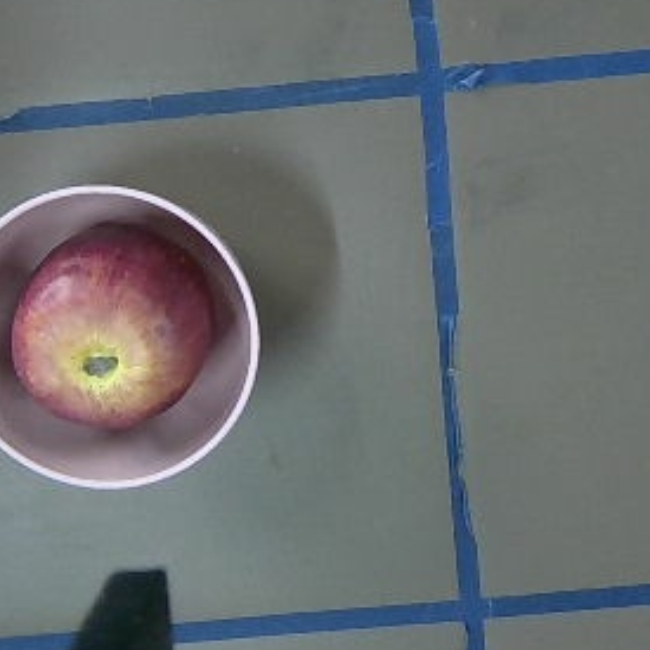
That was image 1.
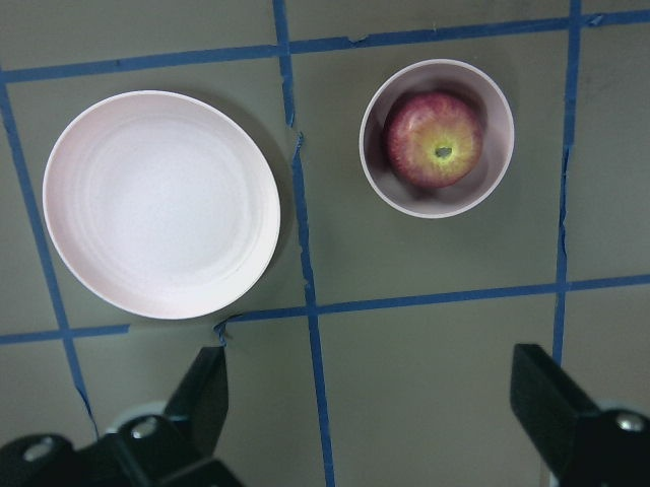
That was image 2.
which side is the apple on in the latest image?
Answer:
right
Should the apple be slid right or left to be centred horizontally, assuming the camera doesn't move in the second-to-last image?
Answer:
right
